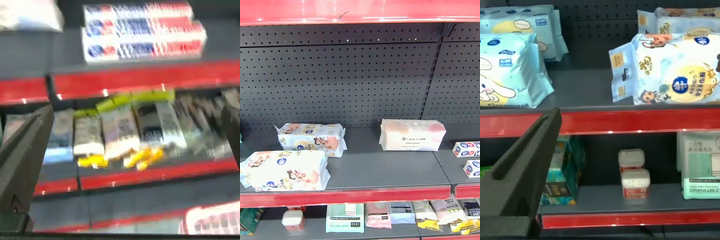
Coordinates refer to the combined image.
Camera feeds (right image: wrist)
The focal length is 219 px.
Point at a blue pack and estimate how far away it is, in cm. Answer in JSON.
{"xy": [480, 70], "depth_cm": 32.9}
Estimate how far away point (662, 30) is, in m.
0.416
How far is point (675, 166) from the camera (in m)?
0.761
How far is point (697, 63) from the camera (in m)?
0.330
